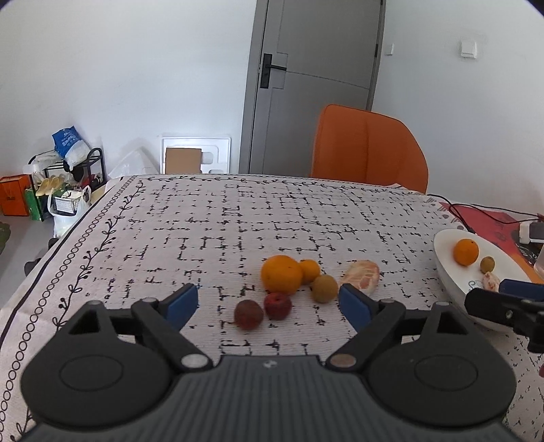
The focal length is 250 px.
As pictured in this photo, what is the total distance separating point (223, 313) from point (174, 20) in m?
1.727

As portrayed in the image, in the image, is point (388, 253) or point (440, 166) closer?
point (388, 253)

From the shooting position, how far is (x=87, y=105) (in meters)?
1.264

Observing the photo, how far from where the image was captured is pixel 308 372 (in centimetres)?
5.5

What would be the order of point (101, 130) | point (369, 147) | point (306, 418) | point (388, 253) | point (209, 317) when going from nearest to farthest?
point (306, 418) → point (209, 317) → point (388, 253) → point (369, 147) → point (101, 130)

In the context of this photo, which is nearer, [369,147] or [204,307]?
[204,307]

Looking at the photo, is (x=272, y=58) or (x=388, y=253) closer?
(x=388, y=253)

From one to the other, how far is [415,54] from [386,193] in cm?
119.2

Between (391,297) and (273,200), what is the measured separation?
0.235 metres

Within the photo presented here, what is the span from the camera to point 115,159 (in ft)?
4.945

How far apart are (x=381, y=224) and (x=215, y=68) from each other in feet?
4.800

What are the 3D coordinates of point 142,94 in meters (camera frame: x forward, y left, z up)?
(1.328, 0.825, 0.864)

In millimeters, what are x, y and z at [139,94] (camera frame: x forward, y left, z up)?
(1325, 848, 862)

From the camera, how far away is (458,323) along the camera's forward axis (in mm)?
69

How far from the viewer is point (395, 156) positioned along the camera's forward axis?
2.588 feet

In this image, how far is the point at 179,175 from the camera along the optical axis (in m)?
0.455

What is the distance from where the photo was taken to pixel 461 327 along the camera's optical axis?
66 mm

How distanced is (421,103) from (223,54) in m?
1.194

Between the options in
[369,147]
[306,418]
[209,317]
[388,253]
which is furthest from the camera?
[369,147]

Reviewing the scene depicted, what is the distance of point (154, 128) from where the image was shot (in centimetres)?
146.3

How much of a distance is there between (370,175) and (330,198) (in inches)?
18.36

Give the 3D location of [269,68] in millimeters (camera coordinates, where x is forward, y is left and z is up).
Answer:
(1363, 6, 990)

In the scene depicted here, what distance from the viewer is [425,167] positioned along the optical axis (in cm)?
76.2
